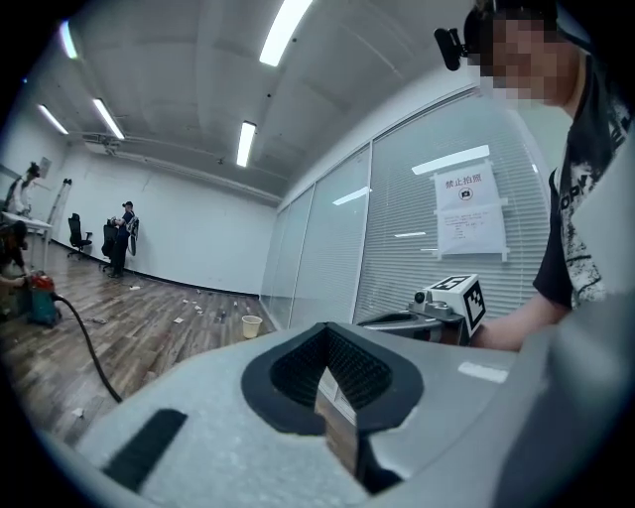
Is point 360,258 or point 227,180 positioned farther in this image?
point 227,180

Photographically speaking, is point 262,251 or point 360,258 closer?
point 360,258

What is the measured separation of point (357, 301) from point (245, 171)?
394.5 centimetres

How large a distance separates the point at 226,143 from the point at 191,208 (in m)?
1.757

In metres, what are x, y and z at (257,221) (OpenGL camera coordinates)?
(-1.684, 0.790, -3.714)

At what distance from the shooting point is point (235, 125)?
2.282 meters

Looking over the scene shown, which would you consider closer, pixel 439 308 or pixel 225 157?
pixel 439 308

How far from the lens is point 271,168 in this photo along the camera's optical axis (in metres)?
3.515

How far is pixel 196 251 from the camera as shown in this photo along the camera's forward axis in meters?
2.948

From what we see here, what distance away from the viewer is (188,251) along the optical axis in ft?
9.289

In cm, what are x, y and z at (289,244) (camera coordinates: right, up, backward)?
(-54.5, 12.2, -247.0)

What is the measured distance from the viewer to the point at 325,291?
52.89 inches

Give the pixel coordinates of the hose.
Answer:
[91,350]

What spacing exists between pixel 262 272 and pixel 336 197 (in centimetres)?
304.4

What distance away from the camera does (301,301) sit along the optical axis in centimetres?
170.9

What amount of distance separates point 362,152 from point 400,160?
0.523 metres

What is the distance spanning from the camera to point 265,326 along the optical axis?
7.269ft

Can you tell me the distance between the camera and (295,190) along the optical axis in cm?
286.2
